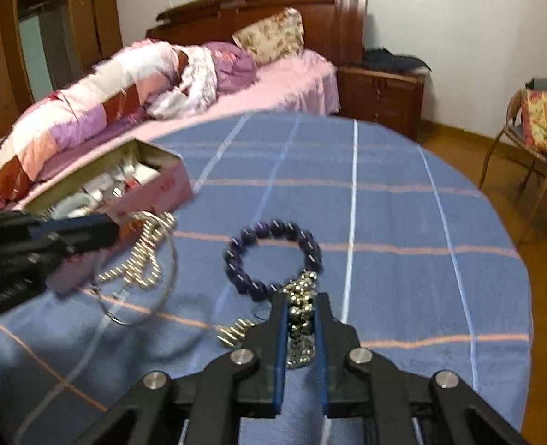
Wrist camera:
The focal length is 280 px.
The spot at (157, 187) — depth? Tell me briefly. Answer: The camera is 28.0 cm from the spot at (157, 187).
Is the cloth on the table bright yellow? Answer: No, it is blue with stripes.
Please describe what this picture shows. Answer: The picture shows black robotic grippers handling beaded jewellery over a cloth-covered table that also holds a dark beaded bracelet and an open box, with a bed and a wooden nightstand in the background.
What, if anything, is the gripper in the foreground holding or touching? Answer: The gripper in the foreground appears to be holding a string of shiny, metallic-looking beads.
